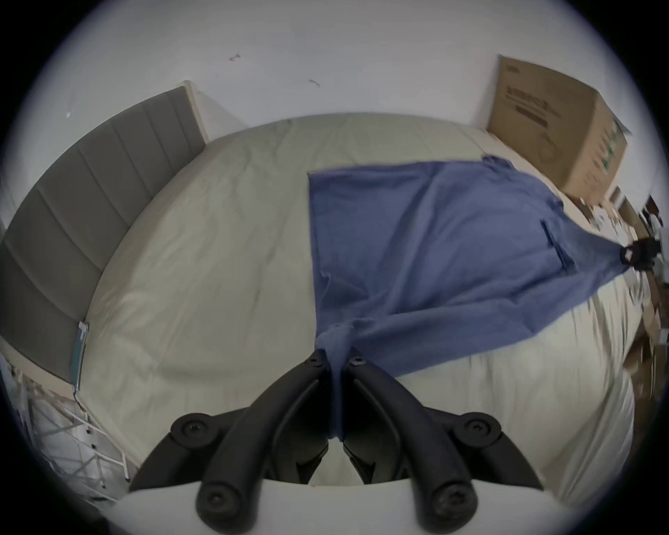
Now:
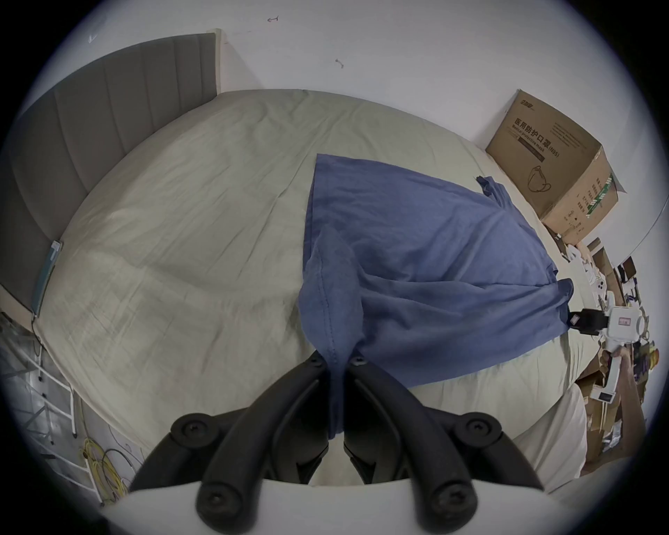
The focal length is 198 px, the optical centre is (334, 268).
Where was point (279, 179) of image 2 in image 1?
[267, 239]
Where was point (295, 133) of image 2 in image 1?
[280, 175]
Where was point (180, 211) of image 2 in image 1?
[180, 293]
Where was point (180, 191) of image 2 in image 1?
[177, 269]
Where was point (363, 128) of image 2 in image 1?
[351, 147]
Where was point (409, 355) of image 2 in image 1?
hidden
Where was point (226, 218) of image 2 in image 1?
[221, 297]
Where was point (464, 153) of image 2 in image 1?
[465, 141]
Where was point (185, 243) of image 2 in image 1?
[188, 329]
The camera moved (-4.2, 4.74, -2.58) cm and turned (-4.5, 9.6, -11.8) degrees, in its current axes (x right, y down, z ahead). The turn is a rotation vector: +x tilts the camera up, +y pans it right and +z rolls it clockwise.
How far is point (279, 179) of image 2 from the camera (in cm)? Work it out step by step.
Same point in image 1: (267, 239)
Lens distortion: too large to triangulate
Depth by eye ≈ 26.5 cm
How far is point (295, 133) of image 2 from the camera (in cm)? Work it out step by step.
Same point in image 1: (280, 175)
Lens distortion: too large to triangulate
Depth by eye ≈ 36.1 cm
